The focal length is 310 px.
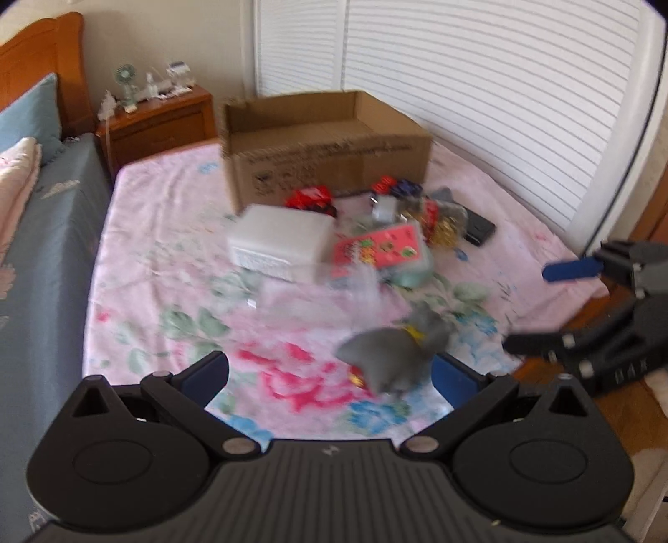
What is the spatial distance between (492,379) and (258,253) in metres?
0.210

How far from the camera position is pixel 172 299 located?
25.8 cm

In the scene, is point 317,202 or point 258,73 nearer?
point 317,202

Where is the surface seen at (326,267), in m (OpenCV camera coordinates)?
(-0.004, -0.011, 0.264)

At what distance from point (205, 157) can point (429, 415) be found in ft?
1.534

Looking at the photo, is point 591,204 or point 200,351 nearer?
point 200,351

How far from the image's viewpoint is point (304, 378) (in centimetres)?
21.4

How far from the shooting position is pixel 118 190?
0.385 m

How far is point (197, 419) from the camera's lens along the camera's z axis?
6.7 centimetres

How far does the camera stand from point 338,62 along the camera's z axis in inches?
30.47

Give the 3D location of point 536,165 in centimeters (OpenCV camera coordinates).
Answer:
(38.6, -21.7, 46.4)

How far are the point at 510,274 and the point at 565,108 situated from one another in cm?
36.3

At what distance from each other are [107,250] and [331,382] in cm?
29.6

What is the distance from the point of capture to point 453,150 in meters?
0.618

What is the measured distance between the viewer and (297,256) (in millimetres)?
249

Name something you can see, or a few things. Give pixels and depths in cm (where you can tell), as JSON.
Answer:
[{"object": "white box", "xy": [279, 242], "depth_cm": 25.4}, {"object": "pink card box", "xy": [375, 247], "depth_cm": 27.1}, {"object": "grey plush toy", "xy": [388, 355], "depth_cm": 18.4}, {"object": "open cardboard box", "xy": [326, 141]}, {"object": "red toy car", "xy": [311, 200], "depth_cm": 31.4}, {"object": "wooden nightstand", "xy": [158, 121], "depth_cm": 92.0}]

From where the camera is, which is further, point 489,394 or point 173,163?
point 173,163

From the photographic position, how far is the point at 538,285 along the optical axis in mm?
277
